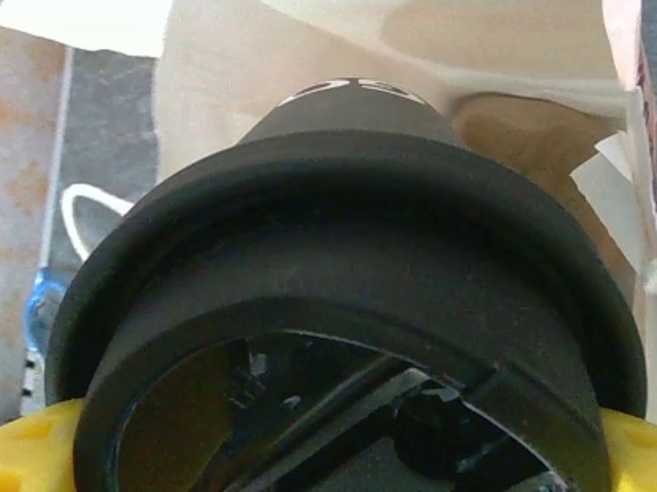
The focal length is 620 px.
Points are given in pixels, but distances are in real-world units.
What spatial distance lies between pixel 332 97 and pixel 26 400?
2.127 feet

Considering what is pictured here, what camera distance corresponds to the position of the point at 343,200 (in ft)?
0.262

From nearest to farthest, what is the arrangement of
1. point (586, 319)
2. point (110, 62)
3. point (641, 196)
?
point (586, 319)
point (641, 196)
point (110, 62)

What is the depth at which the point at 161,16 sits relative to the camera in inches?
17.13

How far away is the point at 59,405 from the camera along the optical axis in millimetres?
92

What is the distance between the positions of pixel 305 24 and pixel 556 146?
0.222m

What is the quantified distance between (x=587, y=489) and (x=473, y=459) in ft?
0.045

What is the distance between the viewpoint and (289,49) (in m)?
0.179

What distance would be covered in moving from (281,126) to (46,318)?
1.836ft

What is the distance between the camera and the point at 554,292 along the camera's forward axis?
0.281 feet

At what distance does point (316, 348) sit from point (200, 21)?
125 mm

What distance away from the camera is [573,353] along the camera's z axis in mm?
78

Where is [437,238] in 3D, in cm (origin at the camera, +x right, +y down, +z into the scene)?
(1.4, -0.1, 7.8)

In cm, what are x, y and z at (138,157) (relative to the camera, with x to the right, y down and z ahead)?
(-16.7, -7.8, 54.9)

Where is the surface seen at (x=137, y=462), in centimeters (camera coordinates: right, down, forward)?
(-2.4, 2.7, 8.0)

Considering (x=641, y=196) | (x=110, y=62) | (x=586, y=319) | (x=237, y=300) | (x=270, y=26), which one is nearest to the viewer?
(x=237, y=300)

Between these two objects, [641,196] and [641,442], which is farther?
[641,196]

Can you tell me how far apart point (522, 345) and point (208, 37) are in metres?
0.136

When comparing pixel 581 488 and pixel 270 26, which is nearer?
pixel 581 488

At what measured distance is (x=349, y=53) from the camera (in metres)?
0.184

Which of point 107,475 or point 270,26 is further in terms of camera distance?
point 270,26

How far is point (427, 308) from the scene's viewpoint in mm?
68

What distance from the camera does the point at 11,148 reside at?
24.97 inches
